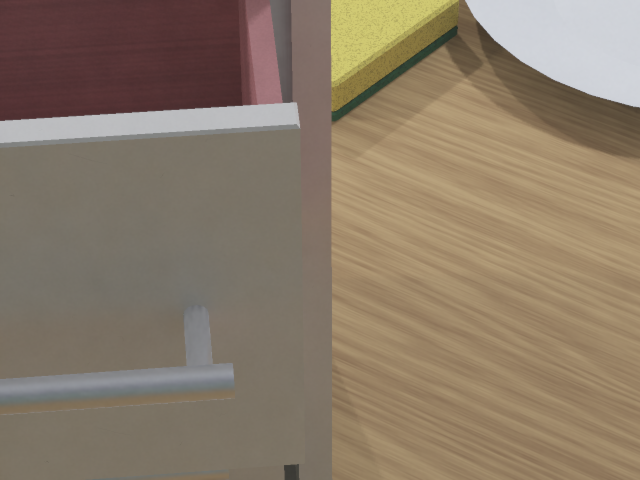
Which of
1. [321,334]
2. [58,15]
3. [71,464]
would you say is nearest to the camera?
[71,464]

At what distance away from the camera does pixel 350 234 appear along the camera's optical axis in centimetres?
112.7

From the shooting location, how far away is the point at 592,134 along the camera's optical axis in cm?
118.2

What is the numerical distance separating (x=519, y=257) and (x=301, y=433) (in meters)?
0.370

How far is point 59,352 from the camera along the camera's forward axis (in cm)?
72.8

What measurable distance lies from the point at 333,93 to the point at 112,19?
0.353 metres

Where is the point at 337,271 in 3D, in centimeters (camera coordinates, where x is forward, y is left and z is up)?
(110.8, -0.8, -1.5)

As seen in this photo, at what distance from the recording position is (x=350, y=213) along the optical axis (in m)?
1.139

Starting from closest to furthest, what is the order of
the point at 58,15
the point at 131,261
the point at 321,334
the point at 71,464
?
the point at 131,261, the point at 71,464, the point at 58,15, the point at 321,334

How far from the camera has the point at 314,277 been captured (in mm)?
889

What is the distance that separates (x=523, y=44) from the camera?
1.208m

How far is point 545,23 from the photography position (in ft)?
4.060

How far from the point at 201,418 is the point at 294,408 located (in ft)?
0.101

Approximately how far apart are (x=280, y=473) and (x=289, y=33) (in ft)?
0.700

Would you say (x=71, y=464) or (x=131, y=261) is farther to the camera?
(x=71, y=464)

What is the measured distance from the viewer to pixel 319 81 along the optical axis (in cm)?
82.3

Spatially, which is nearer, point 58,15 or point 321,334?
point 58,15

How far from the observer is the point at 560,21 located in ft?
4.082

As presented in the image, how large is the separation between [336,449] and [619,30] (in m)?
0.336

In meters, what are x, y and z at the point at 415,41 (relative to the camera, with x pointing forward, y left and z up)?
(1.212, -0.051, 0.105)

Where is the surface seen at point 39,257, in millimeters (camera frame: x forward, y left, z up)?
(699, 86, -5)

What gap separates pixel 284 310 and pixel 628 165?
1.557 feet
